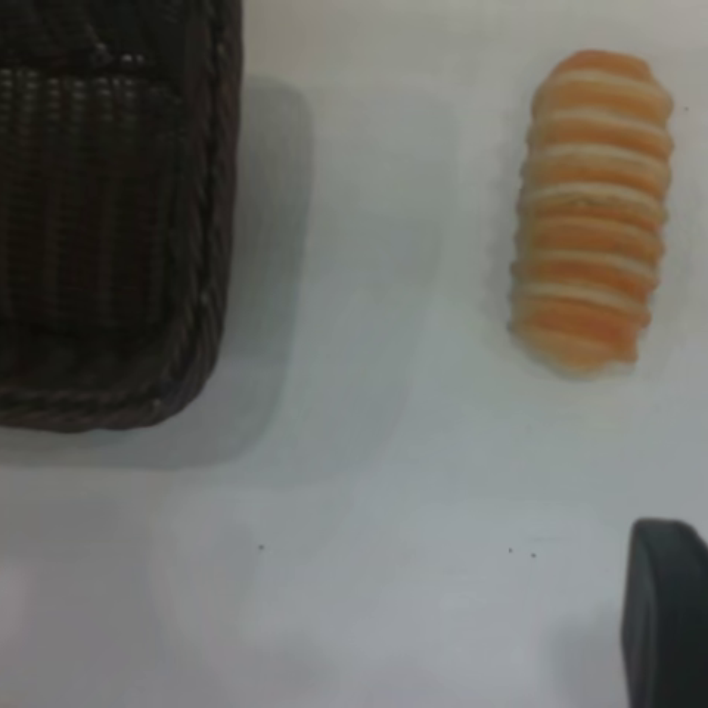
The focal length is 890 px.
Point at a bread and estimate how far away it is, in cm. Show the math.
Position in the image: (596, 173)
Endpoints: (577, 370), (608, 53)
Size in the image = √((608 − 577)² + (370 − 53)²) = 319 px
Real size ≈ 14.5 cm
Distance = focal length × real size ÷ size in the image = 890 × 14.5 ÷ 319 = 40.5 cm
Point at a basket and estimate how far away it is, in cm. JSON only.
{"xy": [92, 109], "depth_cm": 43.0}
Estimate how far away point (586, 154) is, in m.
0.378
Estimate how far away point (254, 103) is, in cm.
45.3
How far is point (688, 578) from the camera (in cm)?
10.5
